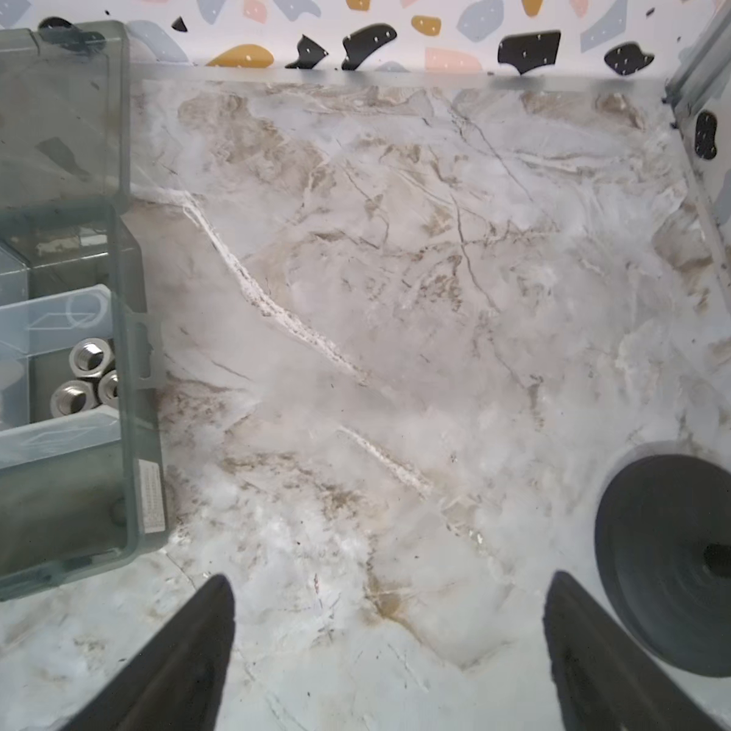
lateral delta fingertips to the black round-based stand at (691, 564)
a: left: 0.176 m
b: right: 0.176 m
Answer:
b
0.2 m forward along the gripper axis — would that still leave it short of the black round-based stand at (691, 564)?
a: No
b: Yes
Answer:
a
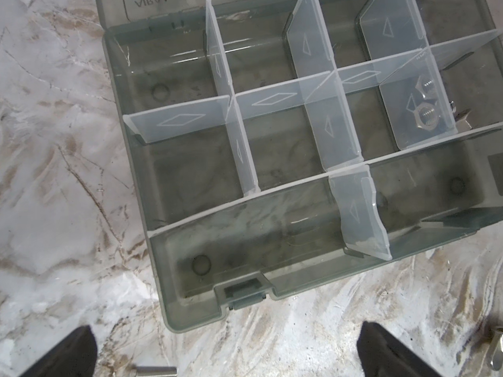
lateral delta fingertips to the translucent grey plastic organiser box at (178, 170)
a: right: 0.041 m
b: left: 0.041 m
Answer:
b
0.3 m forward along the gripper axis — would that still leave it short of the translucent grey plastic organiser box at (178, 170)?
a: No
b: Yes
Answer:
a
